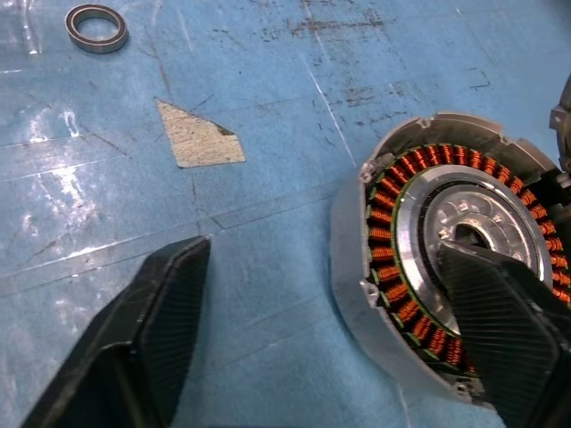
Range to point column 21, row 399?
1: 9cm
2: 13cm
1

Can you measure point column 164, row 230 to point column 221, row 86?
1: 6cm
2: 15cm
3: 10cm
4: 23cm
1

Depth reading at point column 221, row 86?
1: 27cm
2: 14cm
2

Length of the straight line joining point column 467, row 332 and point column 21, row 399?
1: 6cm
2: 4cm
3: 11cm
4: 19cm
3

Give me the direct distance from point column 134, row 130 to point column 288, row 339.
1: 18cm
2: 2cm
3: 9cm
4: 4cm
3

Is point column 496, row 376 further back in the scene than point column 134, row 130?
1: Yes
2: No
2

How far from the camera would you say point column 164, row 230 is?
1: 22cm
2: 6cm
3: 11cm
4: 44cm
3

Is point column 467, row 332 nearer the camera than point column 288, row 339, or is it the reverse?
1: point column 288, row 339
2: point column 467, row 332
2

